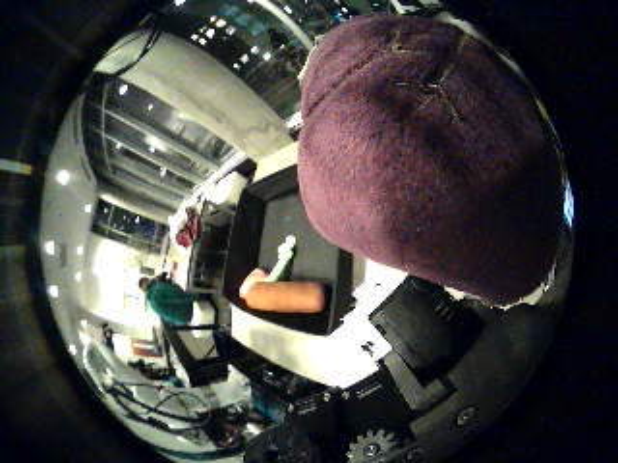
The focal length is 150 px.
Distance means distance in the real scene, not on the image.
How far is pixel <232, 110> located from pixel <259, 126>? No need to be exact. Approximately 30 centimeters.
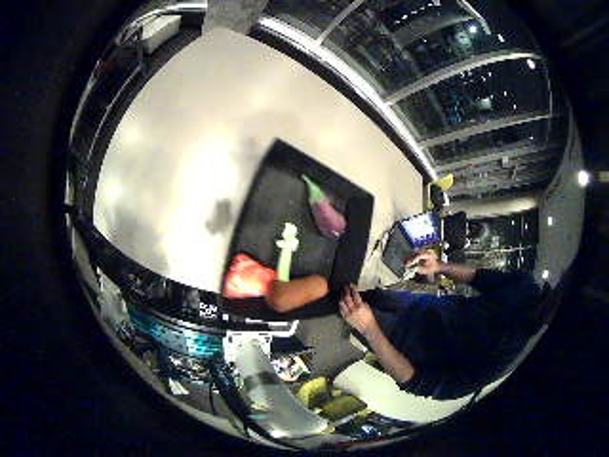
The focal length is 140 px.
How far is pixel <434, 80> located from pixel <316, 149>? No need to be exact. Approximately 200 centimeters.
